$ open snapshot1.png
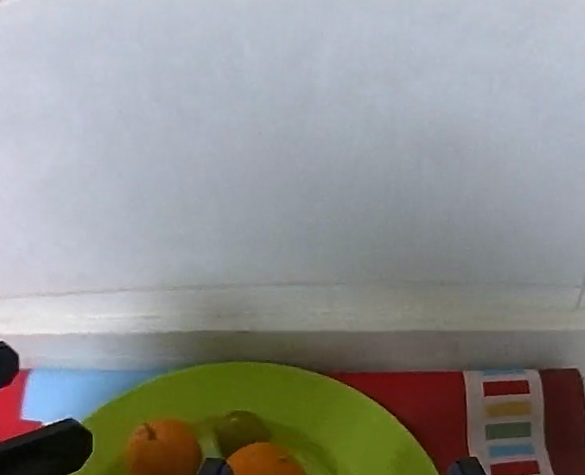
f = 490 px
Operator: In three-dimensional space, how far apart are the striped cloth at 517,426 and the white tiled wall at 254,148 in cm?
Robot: About 20.2 cm
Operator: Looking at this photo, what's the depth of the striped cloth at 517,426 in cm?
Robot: About 23.3 cm
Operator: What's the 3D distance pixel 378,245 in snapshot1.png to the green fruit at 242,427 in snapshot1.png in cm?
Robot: About 11.8 cm
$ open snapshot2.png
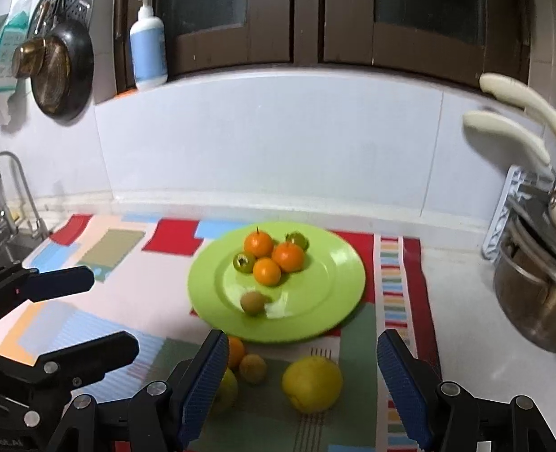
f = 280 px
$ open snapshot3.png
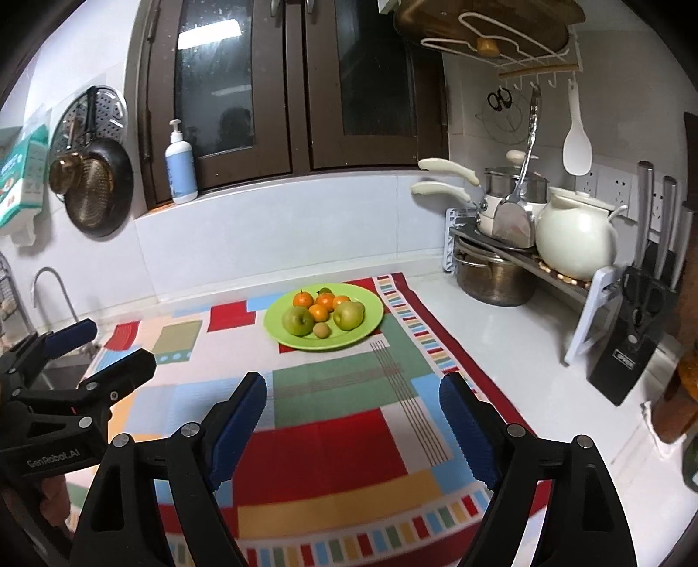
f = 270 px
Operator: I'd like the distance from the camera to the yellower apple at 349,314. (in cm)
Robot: About 44.6 cm
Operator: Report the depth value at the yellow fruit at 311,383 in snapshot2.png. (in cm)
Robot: About 18.5 cm
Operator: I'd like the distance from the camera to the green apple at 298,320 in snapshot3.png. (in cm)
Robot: About 43.5 cm
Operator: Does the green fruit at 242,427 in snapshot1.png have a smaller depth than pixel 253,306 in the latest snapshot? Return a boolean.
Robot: True
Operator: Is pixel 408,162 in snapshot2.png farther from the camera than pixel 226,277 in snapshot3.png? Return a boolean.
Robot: False
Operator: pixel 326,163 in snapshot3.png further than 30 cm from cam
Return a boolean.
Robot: True
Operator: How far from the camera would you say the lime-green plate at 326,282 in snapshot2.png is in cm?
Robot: About 33.2 cm
